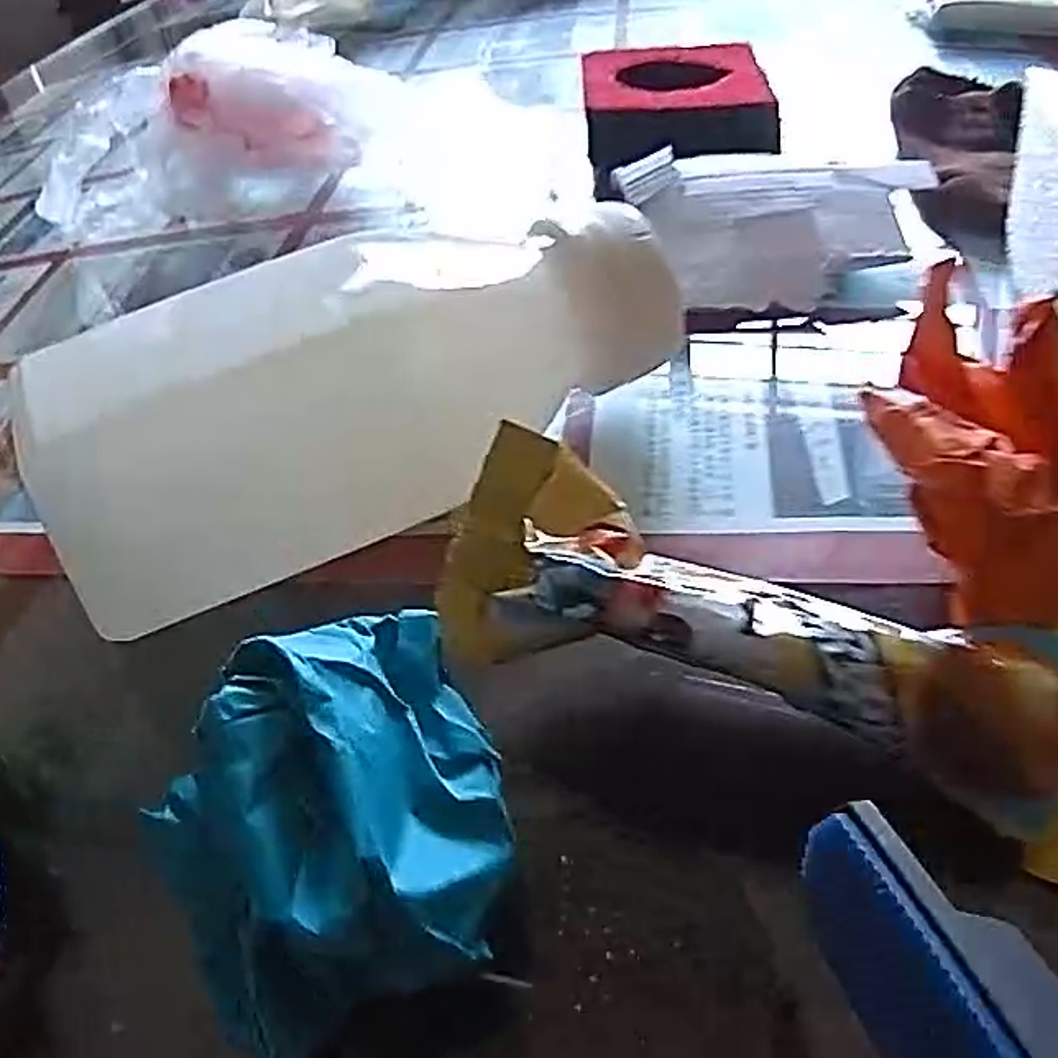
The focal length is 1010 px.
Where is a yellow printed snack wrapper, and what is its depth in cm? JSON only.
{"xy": [814, 666], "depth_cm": 12.7}
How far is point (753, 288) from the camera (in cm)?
23.7
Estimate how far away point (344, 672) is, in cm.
13.6
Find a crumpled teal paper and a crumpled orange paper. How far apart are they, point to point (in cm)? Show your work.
Crumpled teal paper: pixel (354, 830), depth: about 12.1 cm
Crumpled orange paper: pixel (1011, 469), depth: about 12.8 cm
Difference across the image: about 10.6 cm
Depth difference = 12.8 - 12.1 = 0.7 cm
Distance = sqrt(difference across the image^2 + depth difference^2) = sqrt(10.6^2 + 0.7^2) = 10.6 cm
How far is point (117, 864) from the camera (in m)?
0.164
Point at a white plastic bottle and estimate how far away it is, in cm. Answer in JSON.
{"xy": [304, 436], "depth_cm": 18.1}
